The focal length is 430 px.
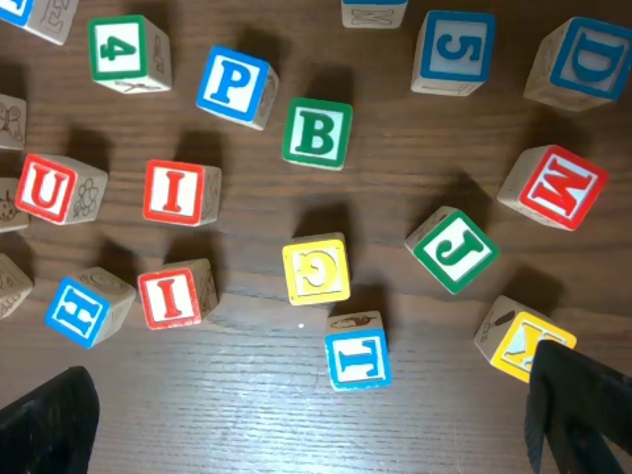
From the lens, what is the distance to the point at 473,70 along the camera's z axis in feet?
0.631

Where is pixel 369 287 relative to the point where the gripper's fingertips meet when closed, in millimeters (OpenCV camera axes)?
(33, -6, 144)

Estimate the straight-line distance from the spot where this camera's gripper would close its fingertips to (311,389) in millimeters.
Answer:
163

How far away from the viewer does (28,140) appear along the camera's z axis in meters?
0.245

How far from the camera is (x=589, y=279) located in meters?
0.229

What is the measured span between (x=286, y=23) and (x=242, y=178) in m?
0.086

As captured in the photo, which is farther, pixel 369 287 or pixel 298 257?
pixel 369 287

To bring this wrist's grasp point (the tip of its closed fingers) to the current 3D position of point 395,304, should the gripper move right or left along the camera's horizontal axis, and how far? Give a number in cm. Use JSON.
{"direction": "right", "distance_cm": 4.8}

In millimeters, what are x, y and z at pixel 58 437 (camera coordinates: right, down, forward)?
(-49, 38, 79)

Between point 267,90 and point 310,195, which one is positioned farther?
point 310,195

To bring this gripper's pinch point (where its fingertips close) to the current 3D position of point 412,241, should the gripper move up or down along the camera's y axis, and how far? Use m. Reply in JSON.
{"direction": "up", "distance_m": 0.032}

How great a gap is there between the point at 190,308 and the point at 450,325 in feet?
0.462

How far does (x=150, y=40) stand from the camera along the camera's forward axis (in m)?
0.208

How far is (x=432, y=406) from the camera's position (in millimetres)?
244

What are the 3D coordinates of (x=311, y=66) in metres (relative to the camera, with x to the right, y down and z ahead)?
(-0.003, -0.091, 0.227)

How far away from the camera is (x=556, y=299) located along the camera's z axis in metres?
0.231

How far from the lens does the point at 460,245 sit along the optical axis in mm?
202

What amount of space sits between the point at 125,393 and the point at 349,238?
0.550 feet

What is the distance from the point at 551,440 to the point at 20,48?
1.006ft

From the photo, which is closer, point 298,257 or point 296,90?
point 298,257

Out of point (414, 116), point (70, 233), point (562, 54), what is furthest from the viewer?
point (70, 233)

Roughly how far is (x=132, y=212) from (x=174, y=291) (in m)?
0.061

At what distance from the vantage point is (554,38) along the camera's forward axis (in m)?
0.198

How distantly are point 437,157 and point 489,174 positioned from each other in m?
0.028

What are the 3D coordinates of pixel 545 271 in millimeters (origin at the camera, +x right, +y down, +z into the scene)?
(122, 19, 230)

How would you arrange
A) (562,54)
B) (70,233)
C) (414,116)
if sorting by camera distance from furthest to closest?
(70,233) > (414,116) > (562,54)

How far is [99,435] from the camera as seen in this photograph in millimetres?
264
